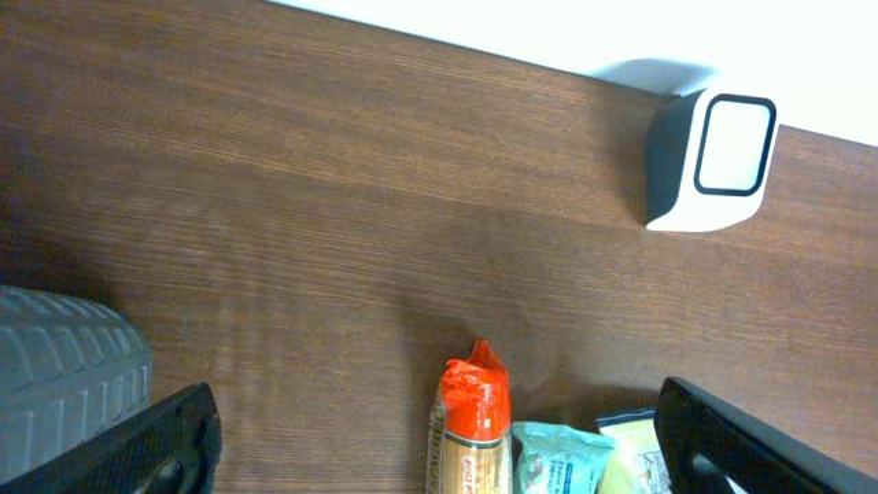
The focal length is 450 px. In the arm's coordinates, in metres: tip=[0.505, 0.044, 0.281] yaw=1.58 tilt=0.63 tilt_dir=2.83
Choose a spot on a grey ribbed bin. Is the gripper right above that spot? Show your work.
Grey ribbed bin: at (74, 350)
Going straight down, the gripper lands at: (362, 333)
Gap right in the image ≈ -0.156 m
Gap up in the image ≈ -0.003 m
Image right, in the arm's axes = (cos(yaw), sin(yaw)) = (cos(1.58), sin(1.58)) = (-0.009, 1.000)
Image up, in the arm's axes = (-sin(yaw), cos(yaw)) = (-1.000, -0.009)
Move = gap right × image right + gap up × image up = -0.156 × (-0.009, 1.000) + (-0.003) × (-1.000, -0.009) = (0.004, -0.156) m
New position = tip + move = (0.505, 0.044) + (0.004, -0.156) = (0.509, -0.112) m
Distance to move = √(0.004² + (-0.156)²) = 0.156 m
Lined up (within 0.02 m)? 0.156 ≥ 0.02, so no
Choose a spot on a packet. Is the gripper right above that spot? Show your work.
Packet: at (565, 453)
Going straight down, the gripper lands at: (362, 333)
Gap right in the image ≈ 0.167 m
Gap up in the image ≈ -0.097 m
Image right, in the arm's axes = (cos(yaw), sin(yaw)) = (cos(1.58), sin(1.58)) = (-0.009, 1.000)
Image up, in the arm's axes = (-sin(yaw), cos(yaw)) = (-1.000, -0.009)
Move = gap right × image right + gap up × image up = 0.167 × (-0.009, 1.000) + (-0.097) × (-1.000, -0.009) = (0.095, 0.168) m
New position = tip + move = (0.505, 0.044) + (0.095, 0.168) = (0.600, 0.212) m
Distance to move = √(0.095² + 0.168²) = 0.193 m
Lined up (within 0.02 m)? 0.193 ≥ 0.02, so no
